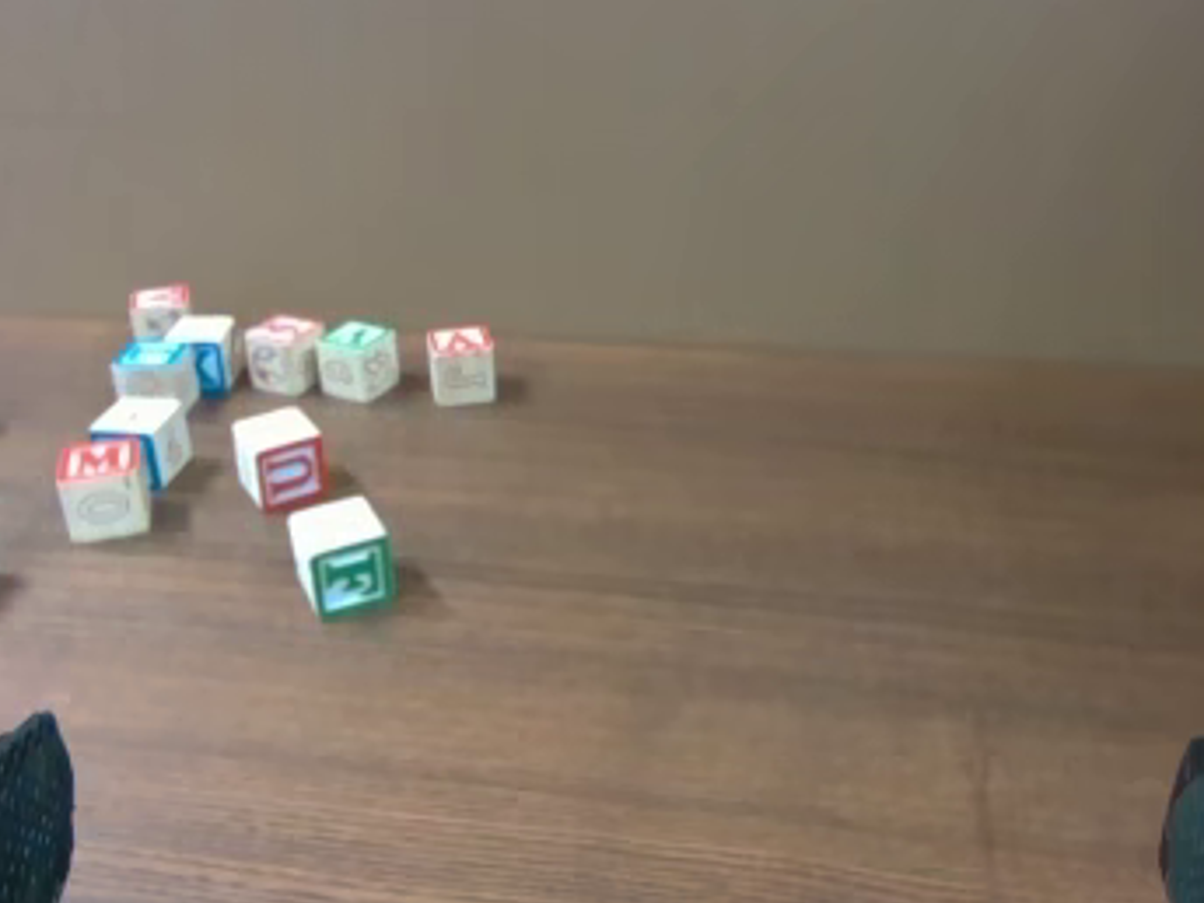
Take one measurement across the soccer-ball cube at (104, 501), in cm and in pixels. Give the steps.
Actual span: about 4.0 cm
Edge pixels: (96, 441), (110, 538)
Span in pixels = sqrt((110 - 96)^2 + (538 - 441)^2) = 98 px
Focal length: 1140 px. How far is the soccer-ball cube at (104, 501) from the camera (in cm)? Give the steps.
Depth = focal length * actual span / span in pixels = 1140 * 4.0 / 98 = 46.5 cm
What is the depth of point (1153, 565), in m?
0.446
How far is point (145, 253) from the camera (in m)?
0.654
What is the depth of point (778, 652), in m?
0.398
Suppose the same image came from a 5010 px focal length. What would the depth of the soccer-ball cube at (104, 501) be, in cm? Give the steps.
Depth = focal length * actual span / span in pixels = 5010 * 4.0 / 98 = 204.5 cm
